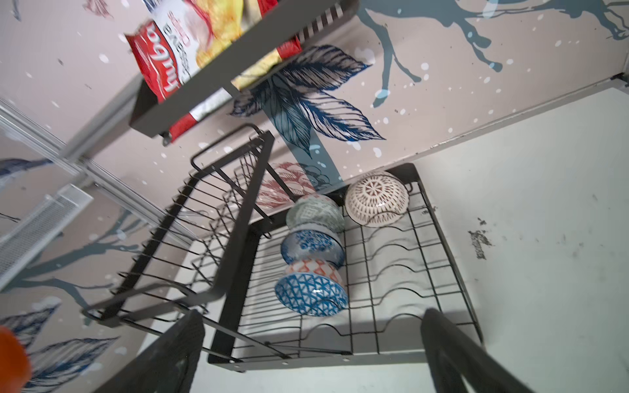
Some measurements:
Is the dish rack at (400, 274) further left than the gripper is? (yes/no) no
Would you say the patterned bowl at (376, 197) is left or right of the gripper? right
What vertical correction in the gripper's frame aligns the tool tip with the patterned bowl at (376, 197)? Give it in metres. 0.119 m down
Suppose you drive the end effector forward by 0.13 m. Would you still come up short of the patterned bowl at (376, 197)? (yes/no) yes
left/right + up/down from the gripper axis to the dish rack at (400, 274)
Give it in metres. 0.143 m right, 0.180 m down
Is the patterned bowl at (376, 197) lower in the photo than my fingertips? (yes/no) no
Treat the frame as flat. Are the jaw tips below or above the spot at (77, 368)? above
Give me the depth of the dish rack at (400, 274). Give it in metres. 0.352 m
